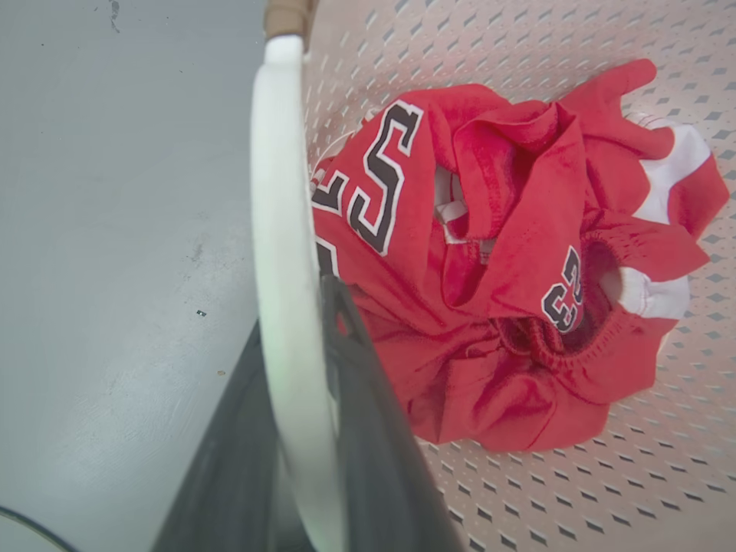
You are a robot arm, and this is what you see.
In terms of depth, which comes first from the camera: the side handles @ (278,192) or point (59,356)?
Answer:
Pretty sure it's the side handles @ (278,192).
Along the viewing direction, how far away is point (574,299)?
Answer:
Its depth is about 20.5cm.
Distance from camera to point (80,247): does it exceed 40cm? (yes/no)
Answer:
No.
